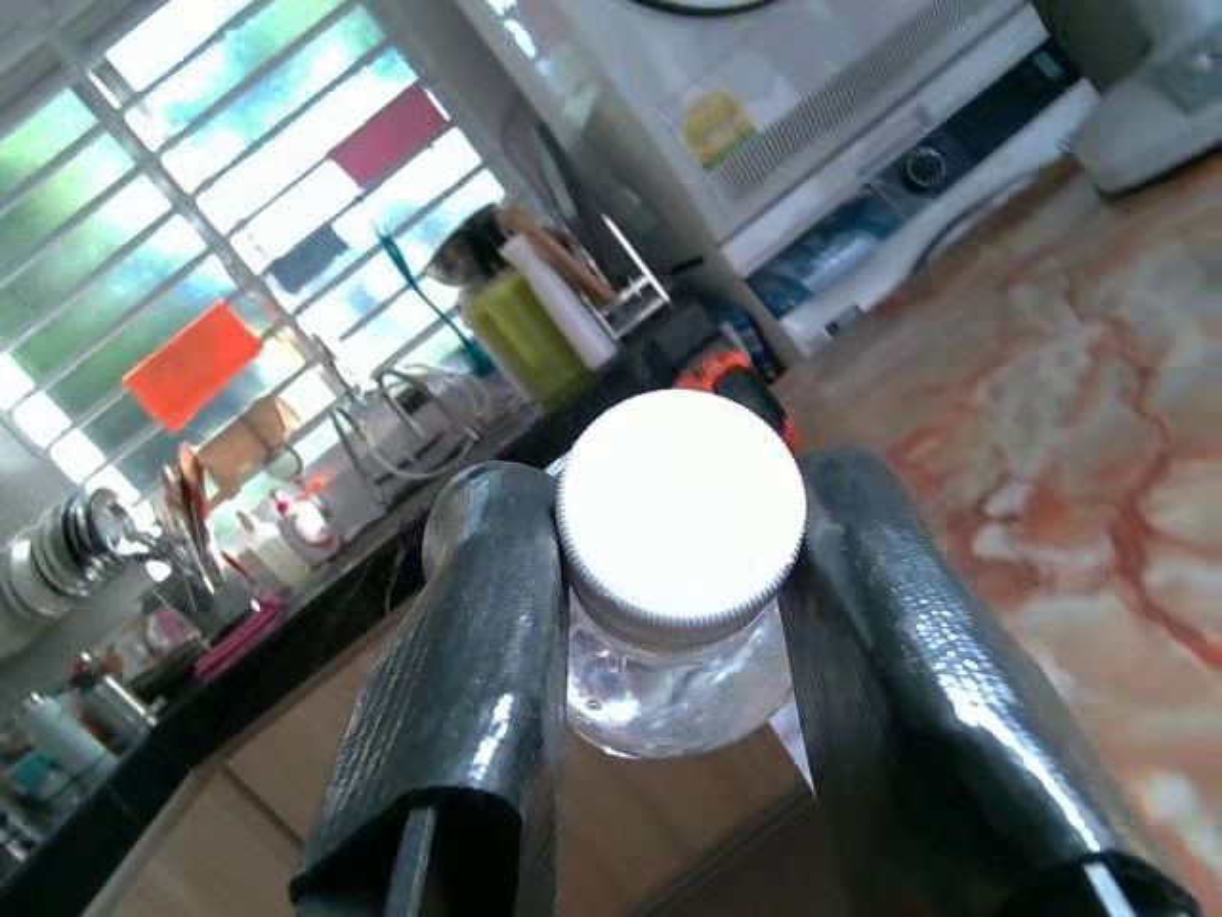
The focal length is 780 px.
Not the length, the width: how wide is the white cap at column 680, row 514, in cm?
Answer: About 2.7 cm.
